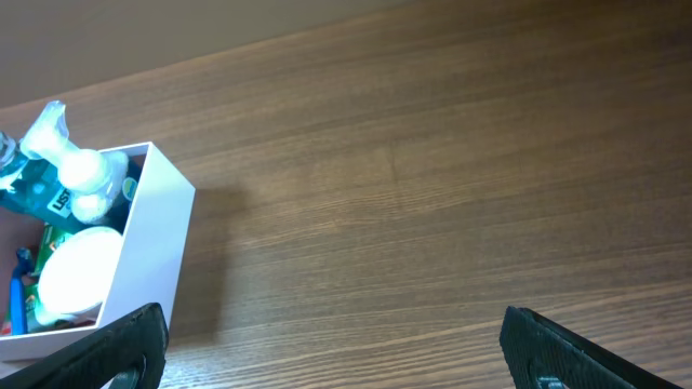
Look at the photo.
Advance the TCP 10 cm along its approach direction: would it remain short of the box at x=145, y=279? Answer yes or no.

Yes.

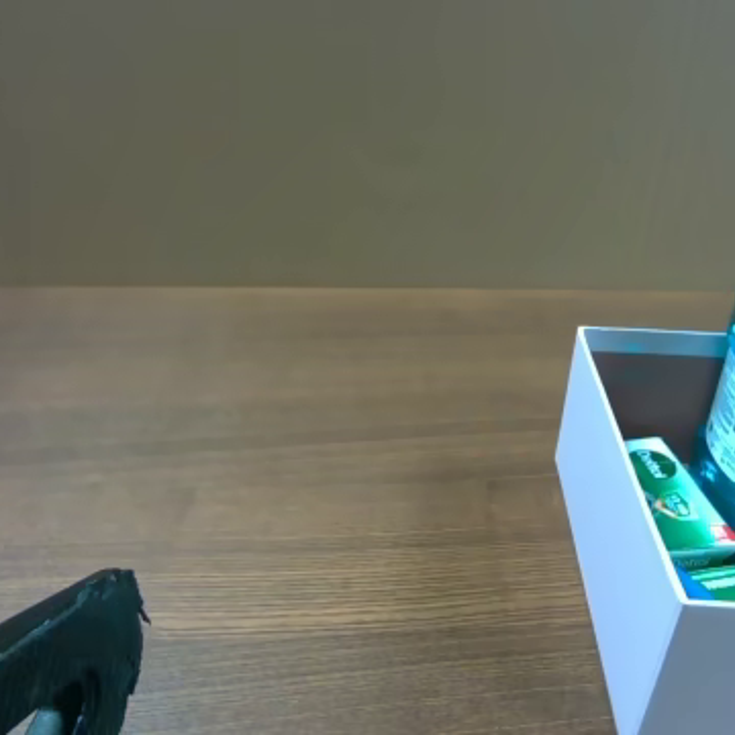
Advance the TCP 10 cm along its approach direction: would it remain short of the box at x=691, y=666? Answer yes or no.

No.

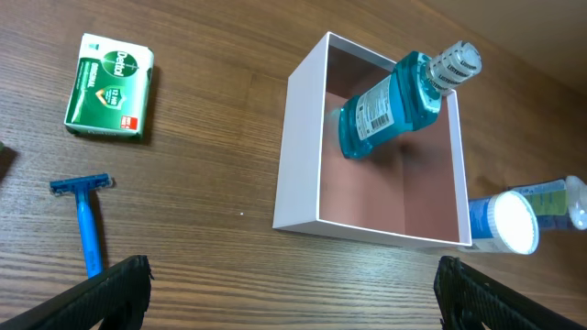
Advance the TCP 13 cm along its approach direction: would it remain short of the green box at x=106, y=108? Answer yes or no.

Yes.

